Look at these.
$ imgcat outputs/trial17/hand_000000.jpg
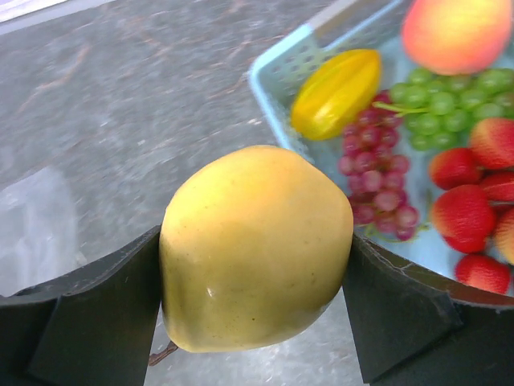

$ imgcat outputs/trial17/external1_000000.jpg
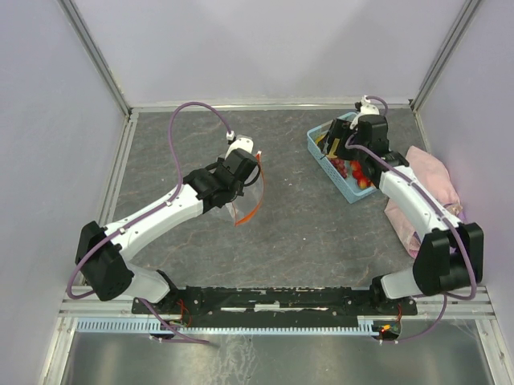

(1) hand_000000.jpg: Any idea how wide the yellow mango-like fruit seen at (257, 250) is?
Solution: ~7.2 cm.
